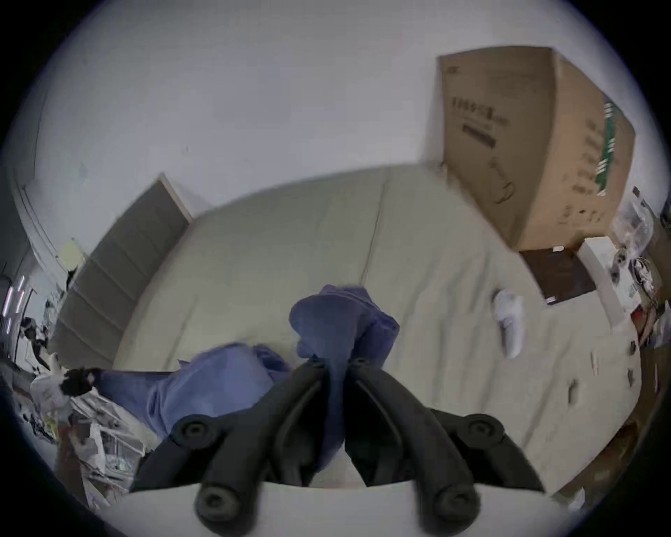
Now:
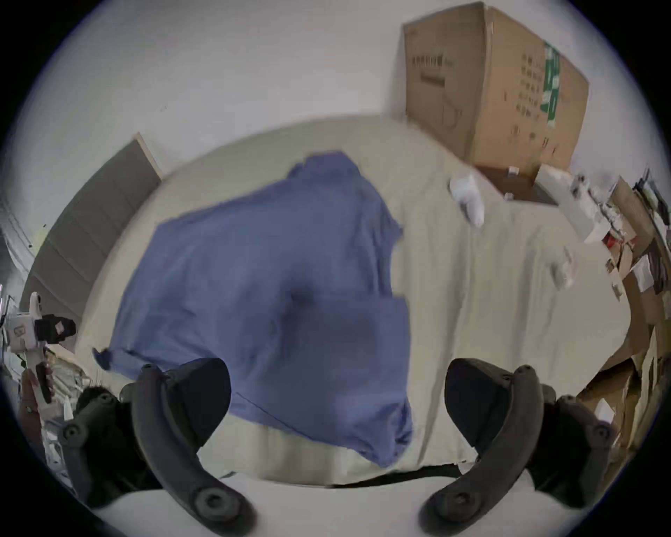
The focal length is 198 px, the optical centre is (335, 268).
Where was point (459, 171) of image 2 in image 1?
[505, 271]
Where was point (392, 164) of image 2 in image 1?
[435, 264]
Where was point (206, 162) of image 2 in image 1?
[234, 216]
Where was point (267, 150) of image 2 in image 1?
[297, 218]
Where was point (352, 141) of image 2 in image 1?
[389, 217]
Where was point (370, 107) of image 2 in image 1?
[405, 156]
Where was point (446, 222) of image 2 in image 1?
[482, 356]
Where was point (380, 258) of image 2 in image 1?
hidden
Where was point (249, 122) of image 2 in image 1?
[277, 172]
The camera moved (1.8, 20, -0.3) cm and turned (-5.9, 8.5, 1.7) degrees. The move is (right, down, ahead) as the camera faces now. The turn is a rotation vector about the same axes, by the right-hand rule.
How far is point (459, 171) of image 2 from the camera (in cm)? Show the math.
Same point in image 1: (505, 271)
Lens distortion: too large to triangulate
Depth: about 41.0 cm
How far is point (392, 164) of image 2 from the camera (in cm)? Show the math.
Same point in image 1: (435, 264)
Lens distortion: too large to triangulate
Depth: about 44.1 cm
